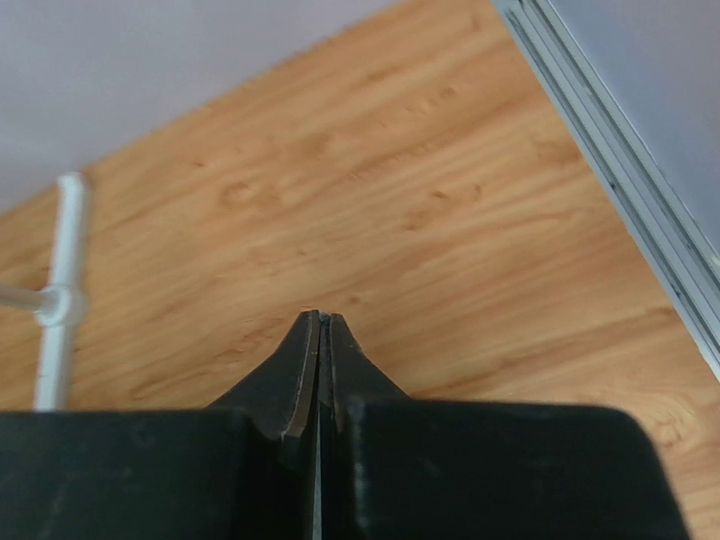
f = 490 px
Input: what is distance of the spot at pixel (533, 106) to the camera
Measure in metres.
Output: roughly 0.51 m
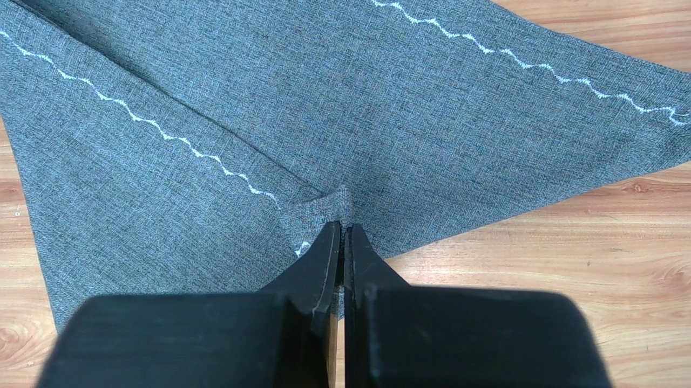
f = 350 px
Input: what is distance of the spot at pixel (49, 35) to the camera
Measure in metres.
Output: roughly 0.21 m
